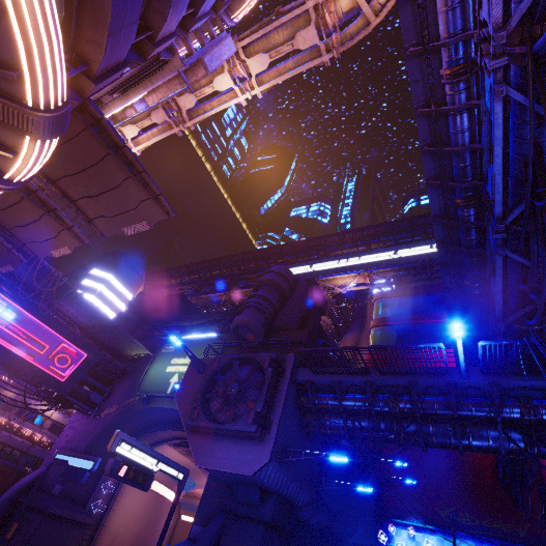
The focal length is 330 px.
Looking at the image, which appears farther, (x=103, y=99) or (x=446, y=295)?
(x=446, y=295)

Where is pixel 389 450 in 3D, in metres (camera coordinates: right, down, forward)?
(11.18, 17.19, 30.85)

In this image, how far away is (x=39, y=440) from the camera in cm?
4300

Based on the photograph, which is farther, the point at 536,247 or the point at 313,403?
the point at 313,403

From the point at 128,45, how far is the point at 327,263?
45.6 meters

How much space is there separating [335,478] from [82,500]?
2038cm

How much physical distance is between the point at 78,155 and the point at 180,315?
30.7 metres

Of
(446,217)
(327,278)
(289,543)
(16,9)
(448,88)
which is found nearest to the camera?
(16,9)

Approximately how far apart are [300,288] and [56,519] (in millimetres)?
26235

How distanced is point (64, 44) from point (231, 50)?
9.72 metres

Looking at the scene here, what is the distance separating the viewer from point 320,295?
3412 cm

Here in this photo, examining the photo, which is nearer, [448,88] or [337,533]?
[448,88]

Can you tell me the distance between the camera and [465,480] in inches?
1053

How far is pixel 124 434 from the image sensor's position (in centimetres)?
1418

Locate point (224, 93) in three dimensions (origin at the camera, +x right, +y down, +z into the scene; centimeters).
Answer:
(-284, -1029, 2003)

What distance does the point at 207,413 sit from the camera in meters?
16.5

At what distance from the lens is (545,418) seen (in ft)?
40.7

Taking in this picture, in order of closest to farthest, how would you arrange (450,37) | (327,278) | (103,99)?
(450,37) < (103,99) < (327,278)

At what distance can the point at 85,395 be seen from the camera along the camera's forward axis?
1115 inches

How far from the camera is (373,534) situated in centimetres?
2542

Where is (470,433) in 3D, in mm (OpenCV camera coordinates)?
(7747, 6339, 12600)

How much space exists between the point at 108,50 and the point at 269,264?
52088 mm

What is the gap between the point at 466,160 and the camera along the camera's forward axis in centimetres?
1280
